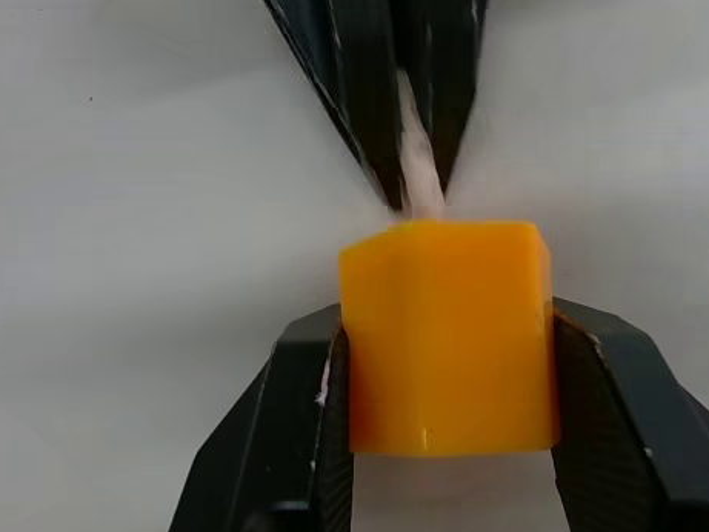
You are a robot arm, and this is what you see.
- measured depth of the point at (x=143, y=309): 10.5 centimetres.
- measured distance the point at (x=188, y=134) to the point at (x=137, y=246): 2.2 centimetres.
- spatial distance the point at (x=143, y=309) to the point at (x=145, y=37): 5.0 centimetres.
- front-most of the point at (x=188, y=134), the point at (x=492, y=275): The point at (x=492, y=275).
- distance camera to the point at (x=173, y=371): 10.3 centimetres.
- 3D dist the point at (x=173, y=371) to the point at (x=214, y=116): 4.5 centimetres.
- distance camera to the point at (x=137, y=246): 10.7 centimetres.
